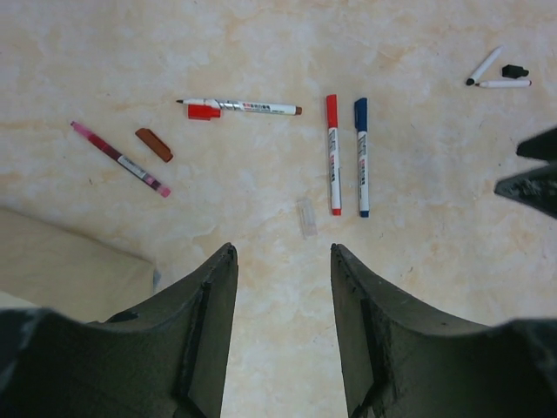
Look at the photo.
To center on the bright red cap at (202, 112), the arm must translate left.
The distance from the camera to the bright red cap at (202, 112) is 36 centimeters.
